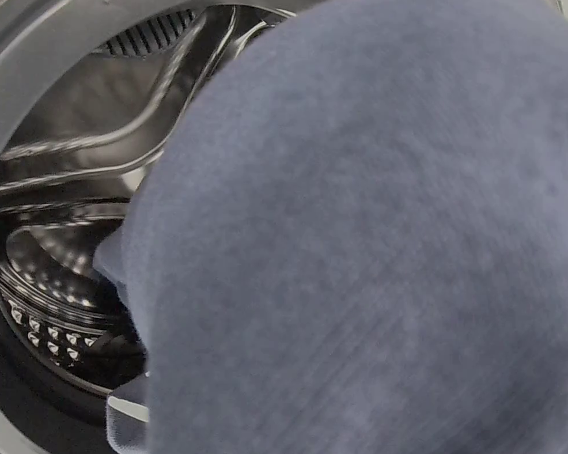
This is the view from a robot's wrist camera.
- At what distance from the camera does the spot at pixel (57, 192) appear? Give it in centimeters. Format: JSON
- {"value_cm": 28.6}
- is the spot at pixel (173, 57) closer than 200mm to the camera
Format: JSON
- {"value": false}
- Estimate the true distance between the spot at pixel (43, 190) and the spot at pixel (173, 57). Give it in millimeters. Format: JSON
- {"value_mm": 208}
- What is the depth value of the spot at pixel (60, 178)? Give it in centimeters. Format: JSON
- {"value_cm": 28.2}
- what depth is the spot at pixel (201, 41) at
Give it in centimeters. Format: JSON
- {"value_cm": 32.0}
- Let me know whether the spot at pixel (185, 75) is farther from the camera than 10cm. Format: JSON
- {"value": true}
